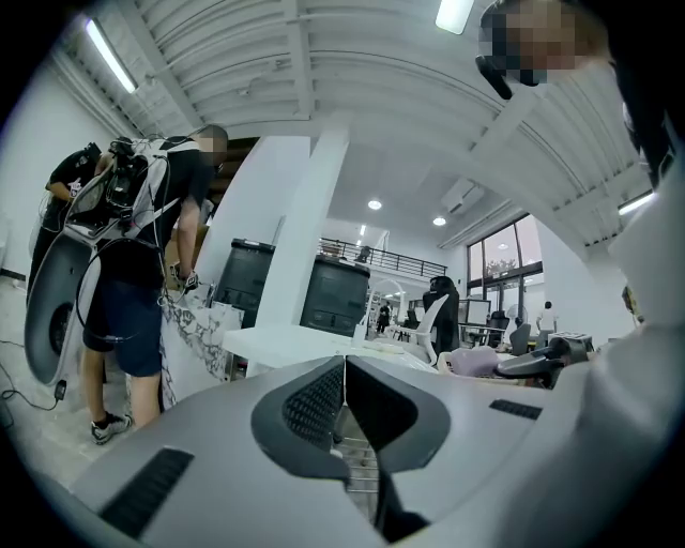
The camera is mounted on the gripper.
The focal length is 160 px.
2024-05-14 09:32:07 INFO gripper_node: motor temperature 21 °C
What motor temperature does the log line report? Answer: 21 °C
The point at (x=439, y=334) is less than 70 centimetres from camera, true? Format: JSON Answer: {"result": false}
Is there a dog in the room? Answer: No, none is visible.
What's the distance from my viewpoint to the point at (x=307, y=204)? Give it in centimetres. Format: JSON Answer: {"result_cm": 105.2}
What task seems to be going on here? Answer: A person wearing a backpack-like rig is leaning over a counter and handling something on it.
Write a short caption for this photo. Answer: A fisheye view past a gripper into a bright, white workspace with a few people, office chairs and large windows.
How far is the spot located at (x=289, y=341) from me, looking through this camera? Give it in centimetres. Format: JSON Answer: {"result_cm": 58.0}
